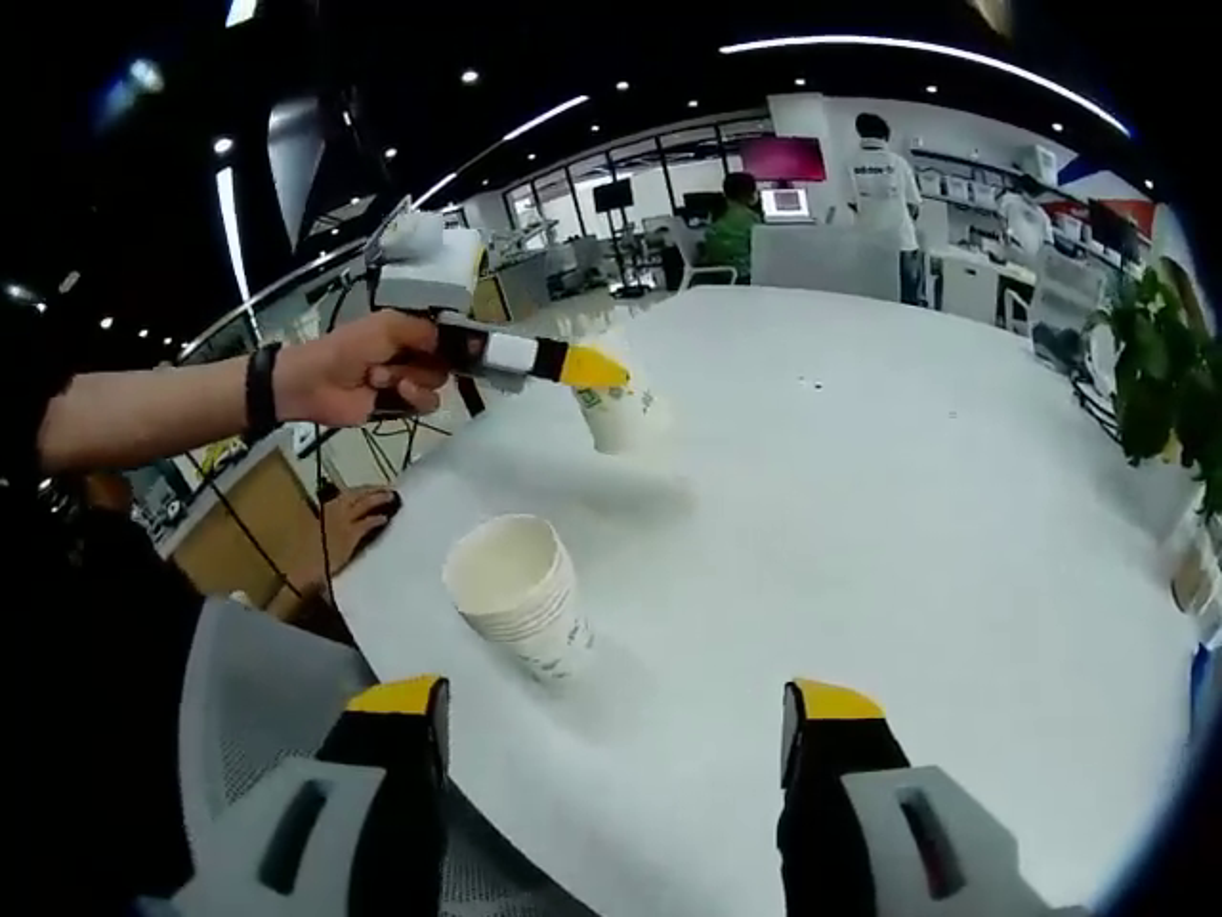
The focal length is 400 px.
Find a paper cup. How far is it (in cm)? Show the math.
Location: (625, 419)
Edge pixels: (583, 416), (648, 381)
Size in pixels = sqrt((648 - 583)**2 + (416 - 381)**2) = 74 px
True size ~ 5.8 cm
Depth = focal length * true size / size in pixels = 400 * 5.8 / 74 = 31.4 cm
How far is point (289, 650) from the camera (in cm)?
24.8
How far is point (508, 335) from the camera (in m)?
0.233
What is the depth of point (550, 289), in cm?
466.9
